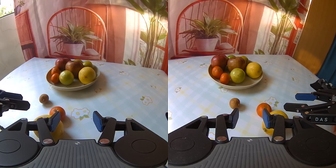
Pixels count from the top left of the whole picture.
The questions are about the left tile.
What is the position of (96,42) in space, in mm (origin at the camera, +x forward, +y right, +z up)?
(555, 80, 255)

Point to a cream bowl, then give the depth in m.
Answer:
[94, 80], 0.303 m

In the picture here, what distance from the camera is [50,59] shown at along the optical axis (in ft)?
1.85

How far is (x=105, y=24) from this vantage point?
475 mm

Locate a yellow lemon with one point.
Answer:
[57,129]

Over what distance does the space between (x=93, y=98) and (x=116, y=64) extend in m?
0.26

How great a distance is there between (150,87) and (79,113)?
285 millimetres

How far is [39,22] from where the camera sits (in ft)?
1.79

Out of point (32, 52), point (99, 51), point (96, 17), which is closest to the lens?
point (96, 17)

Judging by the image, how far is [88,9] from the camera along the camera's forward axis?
438mm

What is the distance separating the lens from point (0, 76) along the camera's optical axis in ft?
2.60

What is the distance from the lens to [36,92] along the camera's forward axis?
30.2 cm

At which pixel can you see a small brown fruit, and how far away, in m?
(43, 98), 0.251 m

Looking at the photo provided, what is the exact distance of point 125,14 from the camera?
400 millimetres

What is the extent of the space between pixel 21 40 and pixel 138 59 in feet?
3.07

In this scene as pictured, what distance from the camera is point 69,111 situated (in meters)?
0.24

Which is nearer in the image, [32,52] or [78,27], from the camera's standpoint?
[78,27]

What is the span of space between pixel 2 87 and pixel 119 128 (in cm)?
48.3

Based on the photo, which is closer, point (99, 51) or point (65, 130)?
point (65, 130)

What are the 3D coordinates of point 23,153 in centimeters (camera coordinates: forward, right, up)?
(3.6, -3.4, -3.9)
